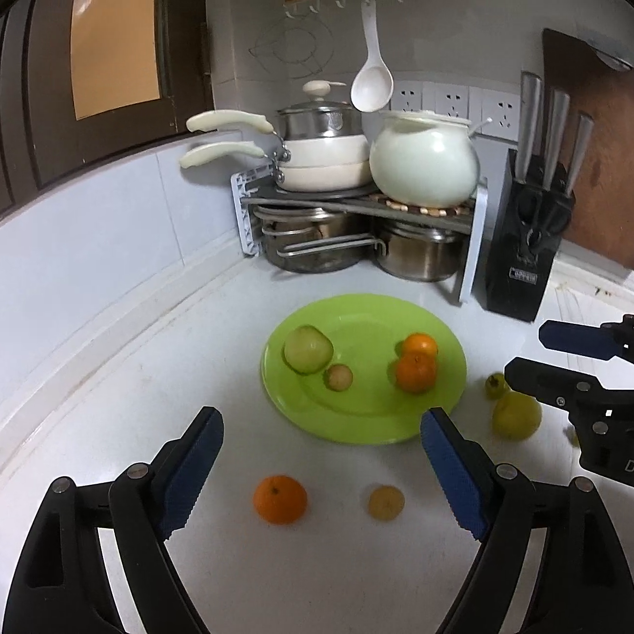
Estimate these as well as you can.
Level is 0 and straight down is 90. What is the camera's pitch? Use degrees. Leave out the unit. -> 37
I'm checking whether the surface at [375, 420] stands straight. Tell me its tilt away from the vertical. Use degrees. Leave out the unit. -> 68
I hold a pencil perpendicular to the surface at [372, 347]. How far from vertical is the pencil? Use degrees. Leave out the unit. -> 0
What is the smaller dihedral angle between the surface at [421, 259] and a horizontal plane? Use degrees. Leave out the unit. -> 87
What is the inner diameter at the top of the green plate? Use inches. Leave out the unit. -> 7.8
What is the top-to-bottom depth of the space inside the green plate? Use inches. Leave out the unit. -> 0.6
